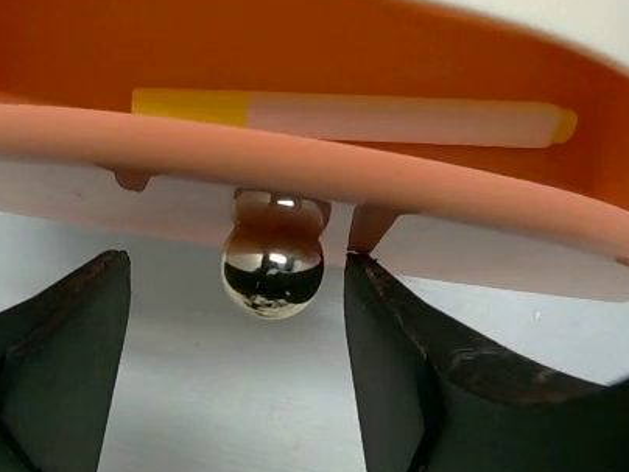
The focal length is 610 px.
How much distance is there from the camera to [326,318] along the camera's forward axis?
0.348 meters

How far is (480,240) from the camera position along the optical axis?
0.408 ft

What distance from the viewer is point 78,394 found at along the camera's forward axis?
0.108 m

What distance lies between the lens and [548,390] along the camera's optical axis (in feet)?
0.233

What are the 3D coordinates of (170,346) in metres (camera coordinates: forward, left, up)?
(0.333, 0.079, -0.060)

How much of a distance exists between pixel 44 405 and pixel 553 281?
0.393 ft

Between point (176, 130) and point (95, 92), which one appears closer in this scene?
point (176, 130)

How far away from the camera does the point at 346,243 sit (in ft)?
0.467

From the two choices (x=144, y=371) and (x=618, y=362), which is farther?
(x=618, y=362)

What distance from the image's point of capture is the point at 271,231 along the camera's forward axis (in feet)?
0.429

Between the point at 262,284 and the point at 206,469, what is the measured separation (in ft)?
0.759

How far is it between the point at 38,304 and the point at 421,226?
7.1cm

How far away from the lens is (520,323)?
364 mm

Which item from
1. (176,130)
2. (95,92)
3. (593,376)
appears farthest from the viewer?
(593,376)

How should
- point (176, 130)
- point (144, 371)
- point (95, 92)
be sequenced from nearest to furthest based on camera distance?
point (176, 130) < point (95, 92) < point (144, 371)

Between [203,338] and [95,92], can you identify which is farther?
[203,338]

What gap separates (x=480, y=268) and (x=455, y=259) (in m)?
0.010

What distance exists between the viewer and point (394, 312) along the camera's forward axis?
104 millimetres

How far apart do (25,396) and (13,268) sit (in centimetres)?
27.2

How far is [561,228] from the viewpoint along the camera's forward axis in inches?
4.54

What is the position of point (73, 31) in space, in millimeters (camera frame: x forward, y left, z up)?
(161, 67, 57)

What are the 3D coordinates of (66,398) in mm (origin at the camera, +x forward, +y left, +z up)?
(101, 42, -27)

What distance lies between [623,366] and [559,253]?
0.283 metres
